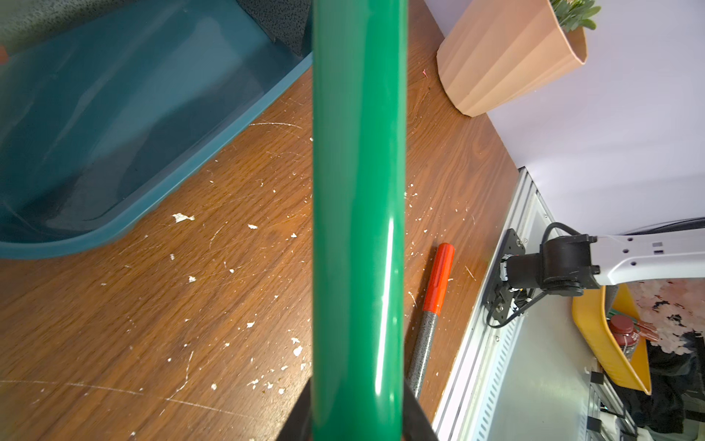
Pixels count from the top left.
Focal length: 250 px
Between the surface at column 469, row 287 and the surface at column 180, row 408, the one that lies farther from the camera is the surface at column 469, row 287.
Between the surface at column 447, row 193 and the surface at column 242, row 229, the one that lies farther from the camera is the surface at column 447, row 193.
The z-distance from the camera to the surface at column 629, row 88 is 457mm.
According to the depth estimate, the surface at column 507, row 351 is 471mm from the camera.
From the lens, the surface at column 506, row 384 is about 454mm away.
